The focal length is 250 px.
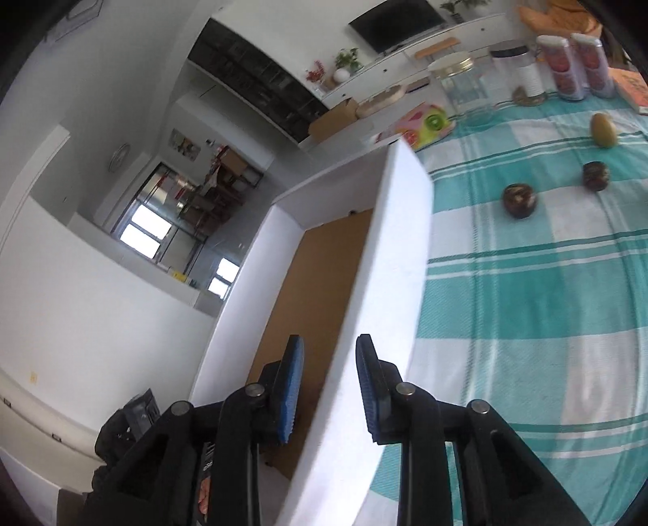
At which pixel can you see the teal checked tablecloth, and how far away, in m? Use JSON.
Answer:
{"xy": [526, 303], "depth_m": 0.177}

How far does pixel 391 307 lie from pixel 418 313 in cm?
6.1

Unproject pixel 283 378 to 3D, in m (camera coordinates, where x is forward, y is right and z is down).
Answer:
(0.080, -0.015, 0.034)

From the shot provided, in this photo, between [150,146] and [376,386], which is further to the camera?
[150,146]

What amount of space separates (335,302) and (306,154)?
2.886 meters

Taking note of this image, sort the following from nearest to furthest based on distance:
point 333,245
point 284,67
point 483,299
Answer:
point 483,299, point 333,245, point 284,67

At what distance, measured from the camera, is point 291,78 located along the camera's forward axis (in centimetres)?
223.4

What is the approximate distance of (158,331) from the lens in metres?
1.533

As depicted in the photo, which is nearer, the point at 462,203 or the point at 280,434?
the point at 280,434

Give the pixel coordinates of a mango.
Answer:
(604,129)

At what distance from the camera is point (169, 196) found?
3.890m

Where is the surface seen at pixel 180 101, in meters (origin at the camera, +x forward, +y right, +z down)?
(2.645, -2.294, -2.757)

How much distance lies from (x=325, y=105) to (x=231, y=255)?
2.226m

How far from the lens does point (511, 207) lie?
0.719ft

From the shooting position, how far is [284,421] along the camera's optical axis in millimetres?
66

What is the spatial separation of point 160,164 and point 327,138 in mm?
3533

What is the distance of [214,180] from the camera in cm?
350.1

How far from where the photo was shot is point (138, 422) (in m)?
0.140

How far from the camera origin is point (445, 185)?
321mm
